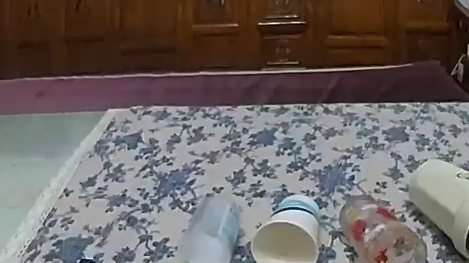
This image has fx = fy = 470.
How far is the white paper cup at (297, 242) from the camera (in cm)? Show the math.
Real size ≈ 6.6 cm
Endpoints: (268, 219), (317, 258)
Apparent size = √((317 - 268)² + (258 - 219)²) = 63 px
Distance = focal length · real size / apparent size = 470 · 6.6 / 63 = 49.2 cm
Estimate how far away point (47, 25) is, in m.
1.527
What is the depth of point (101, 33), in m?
1.535
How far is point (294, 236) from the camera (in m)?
0.479
